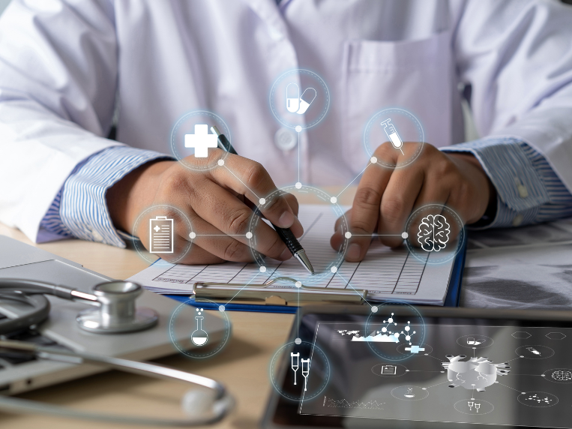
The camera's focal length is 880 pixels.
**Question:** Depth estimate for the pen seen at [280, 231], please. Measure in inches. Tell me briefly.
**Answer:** In this image, the depth of the pen seen at [280, 231] is roughly 25.6 inches.

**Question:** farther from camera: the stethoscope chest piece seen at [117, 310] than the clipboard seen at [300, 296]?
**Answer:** no

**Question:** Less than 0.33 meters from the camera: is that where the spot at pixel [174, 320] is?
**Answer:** no

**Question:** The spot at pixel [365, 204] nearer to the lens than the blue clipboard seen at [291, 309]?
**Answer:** no

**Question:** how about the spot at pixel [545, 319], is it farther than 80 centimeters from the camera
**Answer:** no

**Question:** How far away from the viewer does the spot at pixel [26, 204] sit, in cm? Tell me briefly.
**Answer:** In camera coordinates, the spot at pixel [26, 204] has a depth of 78.8 centimeters.

